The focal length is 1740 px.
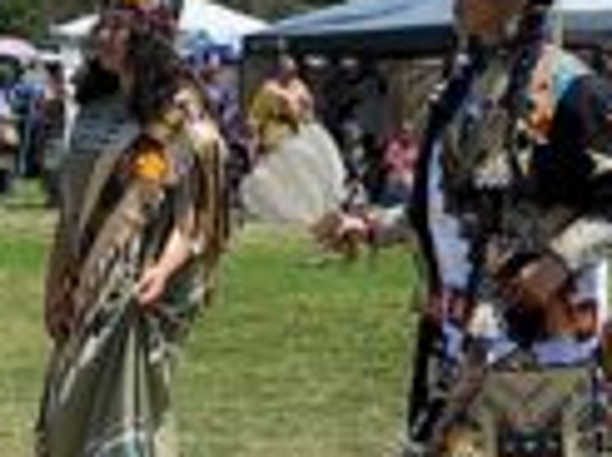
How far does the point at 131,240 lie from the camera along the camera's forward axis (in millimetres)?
4924

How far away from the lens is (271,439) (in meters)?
7.45

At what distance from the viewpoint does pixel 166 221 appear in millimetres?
4959

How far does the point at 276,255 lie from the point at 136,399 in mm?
9679

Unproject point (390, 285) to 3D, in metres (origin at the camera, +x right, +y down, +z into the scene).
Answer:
(0.58, 0.41, 13.04)

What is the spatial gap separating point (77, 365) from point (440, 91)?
1337 millimetres

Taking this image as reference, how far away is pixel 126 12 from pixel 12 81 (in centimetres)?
2627

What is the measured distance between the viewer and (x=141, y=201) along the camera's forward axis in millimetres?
4896

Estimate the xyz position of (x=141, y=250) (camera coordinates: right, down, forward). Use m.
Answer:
(-0.46, 0.06, 4.94)

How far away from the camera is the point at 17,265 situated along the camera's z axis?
13442 mm

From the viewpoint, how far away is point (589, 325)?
13.7 feet

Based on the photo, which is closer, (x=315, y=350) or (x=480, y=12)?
(x=480, y=12)

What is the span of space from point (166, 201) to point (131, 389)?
543 mm

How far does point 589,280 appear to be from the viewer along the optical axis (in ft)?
13.8

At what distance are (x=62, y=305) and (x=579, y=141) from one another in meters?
1.70

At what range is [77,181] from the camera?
507cm

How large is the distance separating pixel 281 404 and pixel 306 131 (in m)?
3.46

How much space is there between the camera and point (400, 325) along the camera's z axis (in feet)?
35.9

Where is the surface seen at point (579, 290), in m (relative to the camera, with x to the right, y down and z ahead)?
(0.60, 0.14, 4.20)
